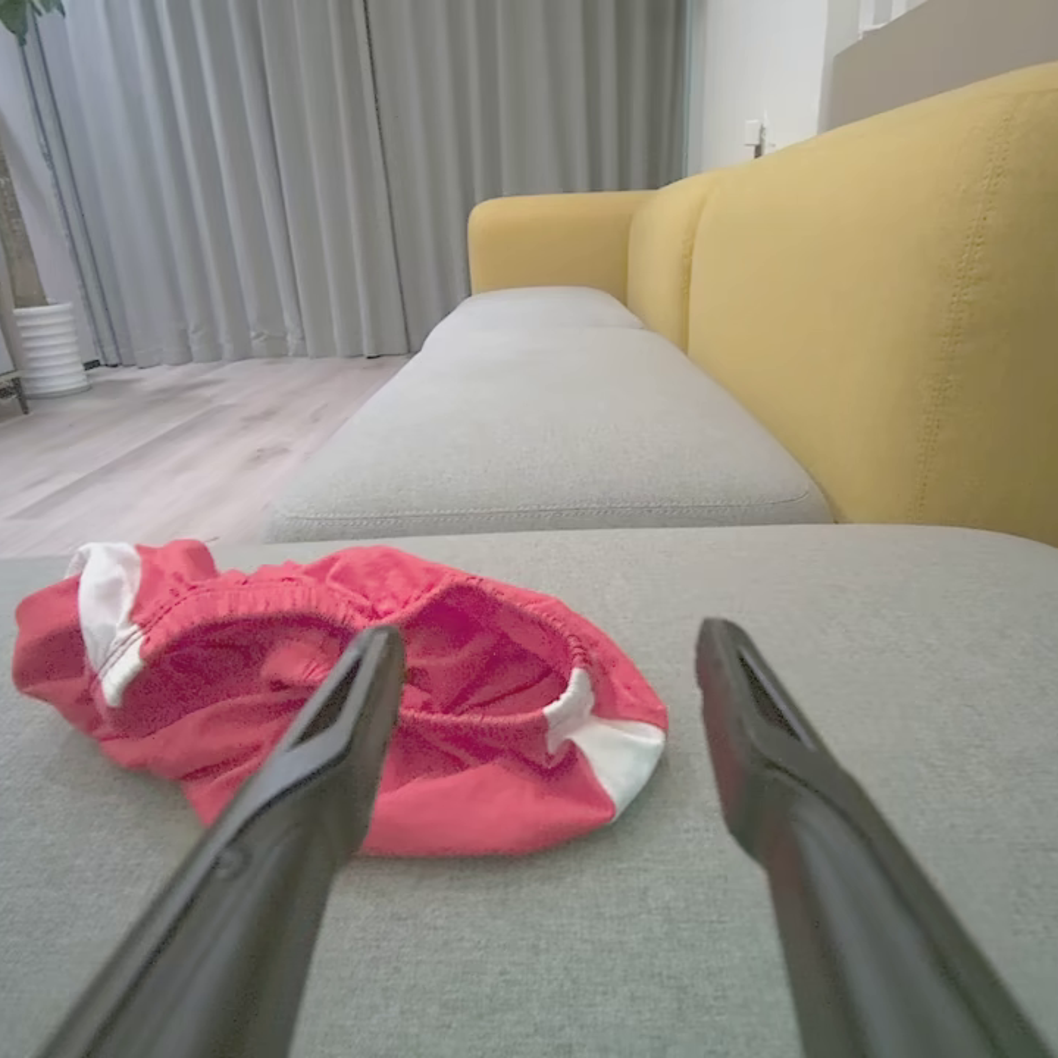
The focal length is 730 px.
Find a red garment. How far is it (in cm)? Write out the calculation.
Pixel: (177, 651)
Edge pixels: (19, 632), (660, 753)
Span in pixels = √((660 - 19)² + (753 - 632)²) = 652 px
True span ≈ 24.1 cm
Distance from the camera = focal length × true span / span in pixels = 730 × 24.1 / 652 = 27.0 cm
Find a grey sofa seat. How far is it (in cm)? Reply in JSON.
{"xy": [548, 423], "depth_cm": 79.0}
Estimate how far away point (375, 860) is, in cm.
23.5
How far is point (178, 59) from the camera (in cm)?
312.7
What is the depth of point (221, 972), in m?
0.061
